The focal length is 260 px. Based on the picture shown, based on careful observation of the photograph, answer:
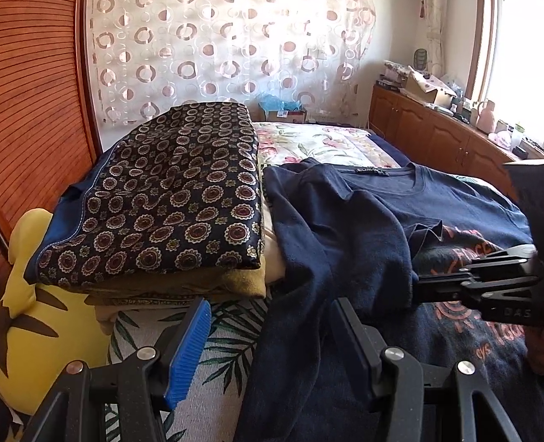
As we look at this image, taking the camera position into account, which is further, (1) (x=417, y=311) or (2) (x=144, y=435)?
(1) (x=417, y=311)

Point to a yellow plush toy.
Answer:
(38, 307)

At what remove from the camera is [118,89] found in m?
1.50

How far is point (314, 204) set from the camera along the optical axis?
0.26 metres

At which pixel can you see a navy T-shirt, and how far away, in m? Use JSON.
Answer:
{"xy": [365, 227], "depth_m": 0.220}

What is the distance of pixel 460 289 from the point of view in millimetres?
144

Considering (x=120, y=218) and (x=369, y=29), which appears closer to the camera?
(x=120, y=218)

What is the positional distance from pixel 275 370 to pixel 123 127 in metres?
2.12

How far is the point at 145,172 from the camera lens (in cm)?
22.7

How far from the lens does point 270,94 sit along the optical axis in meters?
1.82

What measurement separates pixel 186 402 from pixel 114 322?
0.314 feet

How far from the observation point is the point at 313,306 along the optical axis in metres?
0.17

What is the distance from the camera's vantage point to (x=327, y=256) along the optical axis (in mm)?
208

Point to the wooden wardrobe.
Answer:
[13, 97]

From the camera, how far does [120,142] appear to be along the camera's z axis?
0.27m

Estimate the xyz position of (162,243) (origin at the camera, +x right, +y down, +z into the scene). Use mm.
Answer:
(-60, 12, 134)

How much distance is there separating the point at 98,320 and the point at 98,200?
102mm

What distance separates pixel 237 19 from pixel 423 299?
1.97 metres

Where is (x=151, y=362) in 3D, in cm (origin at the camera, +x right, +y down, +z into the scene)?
(-3.8, 4.4, 6.6)

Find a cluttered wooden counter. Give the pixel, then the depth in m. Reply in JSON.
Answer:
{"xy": [444, 127], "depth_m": 1.293}

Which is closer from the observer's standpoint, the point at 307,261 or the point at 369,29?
the point at 307,261
